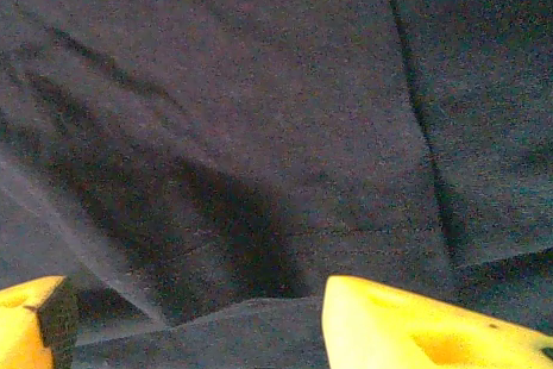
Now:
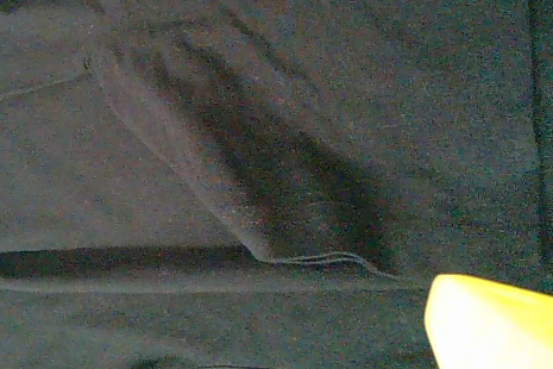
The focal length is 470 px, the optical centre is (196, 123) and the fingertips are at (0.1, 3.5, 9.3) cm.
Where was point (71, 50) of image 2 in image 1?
out of view
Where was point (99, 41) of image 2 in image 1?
out of view
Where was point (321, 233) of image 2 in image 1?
[219, 283]
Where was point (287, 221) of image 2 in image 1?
[179, 278]
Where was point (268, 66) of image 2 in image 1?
[118, 88]
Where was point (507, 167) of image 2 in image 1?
[397, 158]
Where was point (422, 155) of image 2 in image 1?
[309, 158]
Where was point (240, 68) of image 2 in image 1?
[88, 96]
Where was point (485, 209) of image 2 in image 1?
[384, 208]
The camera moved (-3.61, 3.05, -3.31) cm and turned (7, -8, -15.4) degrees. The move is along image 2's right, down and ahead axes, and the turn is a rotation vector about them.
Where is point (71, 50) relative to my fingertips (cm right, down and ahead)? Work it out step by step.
Match in image 1: out of view, so can't triangulate
Depth ≈ 28.5 cm
Right of the camera = (x - centre x) * depth / focal length = (71 - 196) * 28.5 / 470 = -7.6 cm
Down from the camera = (y - centre y) * depth / focal length = (50 - 123) * 28.5 / 470 = -4.4 cm
From the fingertips = (right, down, depth) - fingertips = (-7.6, -4.4, 28.5) - (0.1, 3.5, 9.3) = (-7.7, -7.9, 19.2) cm
Between the fingers? no
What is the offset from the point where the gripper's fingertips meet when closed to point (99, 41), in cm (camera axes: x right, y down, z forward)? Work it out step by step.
Match in image 1: out of view, so can't triangulate
Depth ≈ 27.1 cm
Right of the camera = (x - centre x) * depth / focal length = (99 - 196) * 27.1 / 470 = -5.6 cm
Down from the camera = (y - centre y) * depth / focal length = (41 - 123) * 27.1 / 470 = -4.7 cm
From the fingertips = (right, down, depth) - fingertips = (-5.6, -4.7, 27.1) - (0.1, 3.5, 9.3) = (-5.7, -8.2, 17.8) cm
Between the fingers? no
